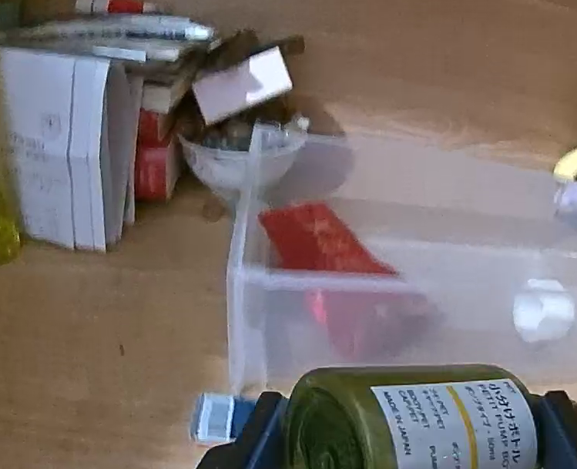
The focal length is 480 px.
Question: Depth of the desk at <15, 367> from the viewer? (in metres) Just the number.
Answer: 0.229

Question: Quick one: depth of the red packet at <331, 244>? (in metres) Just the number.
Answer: 0.310

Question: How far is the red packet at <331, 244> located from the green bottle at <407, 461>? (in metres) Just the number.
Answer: 0.233

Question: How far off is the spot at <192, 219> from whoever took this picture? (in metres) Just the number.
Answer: 0.369

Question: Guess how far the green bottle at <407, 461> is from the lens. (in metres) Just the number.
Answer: 0.080

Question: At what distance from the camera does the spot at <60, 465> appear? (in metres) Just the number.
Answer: 0.185

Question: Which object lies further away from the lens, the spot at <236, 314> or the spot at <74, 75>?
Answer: spot at <74, 75>

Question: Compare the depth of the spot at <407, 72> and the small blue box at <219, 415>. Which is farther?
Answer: spot at <407, 72>

